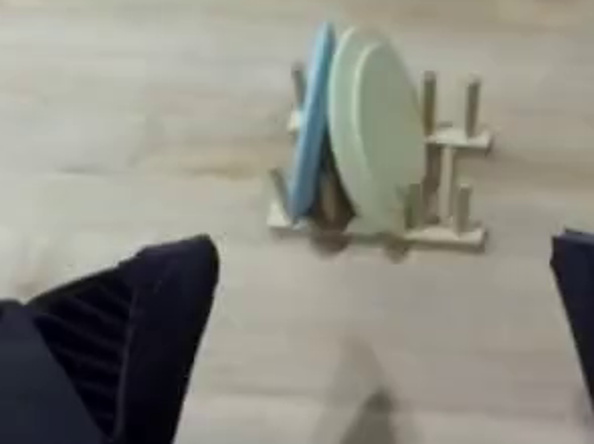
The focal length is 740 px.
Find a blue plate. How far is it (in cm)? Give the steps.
Position in the image: (302, 188)
Opposite edges: (297, 217), (329, 24)
Size in the image = √((329 - 297)² + (217 - 24)²) = 196 px
Real size ≈ 10.0 cm
Distance from the camera = focal length × real size / size in the image = 740 × 10.0 / 196 = 37.8 cm
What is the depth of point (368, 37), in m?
0.389
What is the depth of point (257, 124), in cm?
48.7
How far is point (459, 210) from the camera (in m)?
0.420
